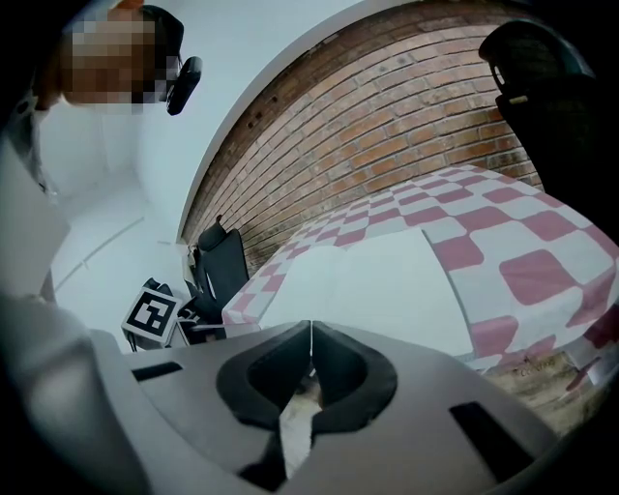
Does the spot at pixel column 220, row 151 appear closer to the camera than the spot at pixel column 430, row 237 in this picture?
Nope.
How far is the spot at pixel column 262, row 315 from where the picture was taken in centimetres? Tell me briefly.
26.1 cm, roughly.
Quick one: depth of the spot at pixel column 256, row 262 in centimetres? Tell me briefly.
That's 129.4 cm.
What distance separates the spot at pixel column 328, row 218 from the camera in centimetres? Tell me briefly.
63.6 cm or so.
